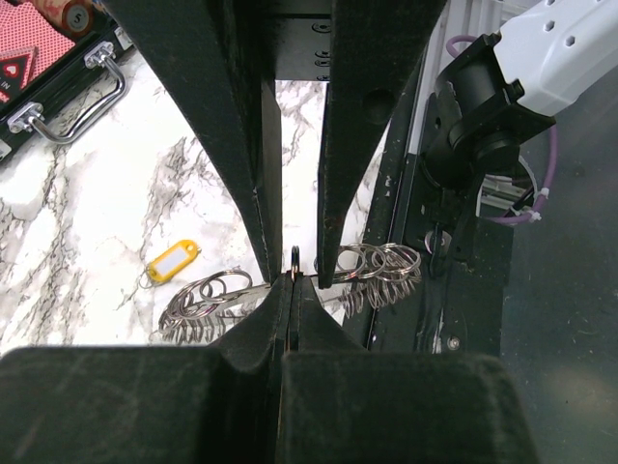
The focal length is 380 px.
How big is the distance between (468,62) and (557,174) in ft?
0.73

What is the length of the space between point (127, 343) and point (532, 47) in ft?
1.25

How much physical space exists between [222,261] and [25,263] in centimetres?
17.4

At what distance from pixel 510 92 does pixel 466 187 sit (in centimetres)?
13.1

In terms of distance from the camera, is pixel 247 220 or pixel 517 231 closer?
pixel 247 220

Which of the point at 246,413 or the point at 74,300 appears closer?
the point at 246,413

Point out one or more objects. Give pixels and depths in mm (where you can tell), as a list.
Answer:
- keyring (386, 275)
- yellow-tagged key (172, 261): 347 mm

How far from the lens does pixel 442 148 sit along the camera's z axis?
0.36m

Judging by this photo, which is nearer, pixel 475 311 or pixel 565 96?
pixel 565 96

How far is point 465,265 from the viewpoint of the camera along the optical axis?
37.9cm

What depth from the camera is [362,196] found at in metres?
0.40

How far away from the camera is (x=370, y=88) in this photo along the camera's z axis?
8.3 cm

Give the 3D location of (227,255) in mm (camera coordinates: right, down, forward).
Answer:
(-80, 18, 359)

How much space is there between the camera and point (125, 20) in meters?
0.07

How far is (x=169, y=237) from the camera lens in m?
0.36

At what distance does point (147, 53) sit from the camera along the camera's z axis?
7.7cm

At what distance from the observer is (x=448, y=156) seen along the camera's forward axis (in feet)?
1.18

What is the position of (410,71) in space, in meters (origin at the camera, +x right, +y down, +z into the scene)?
(0.021, -0.034, 0.078)
